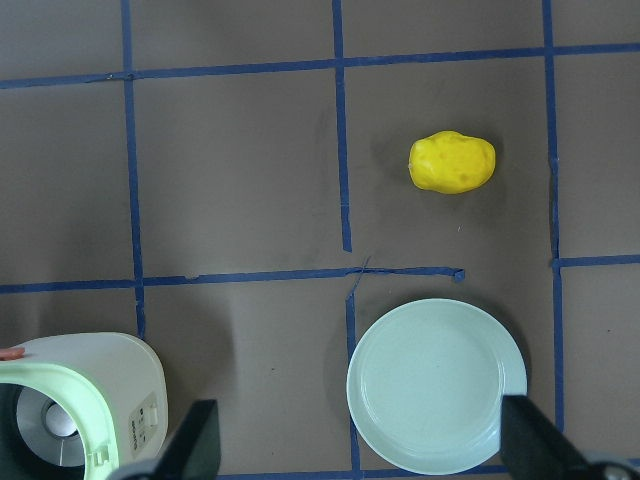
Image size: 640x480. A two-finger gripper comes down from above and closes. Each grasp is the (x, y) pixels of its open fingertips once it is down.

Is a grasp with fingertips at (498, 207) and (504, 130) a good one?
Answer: No

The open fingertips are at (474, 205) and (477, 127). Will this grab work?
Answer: Yes

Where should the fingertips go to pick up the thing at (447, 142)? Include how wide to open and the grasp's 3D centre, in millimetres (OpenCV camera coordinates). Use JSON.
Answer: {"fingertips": [[445, 202], [453, 124]], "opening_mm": 84, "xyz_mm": [134, -79, 502]}

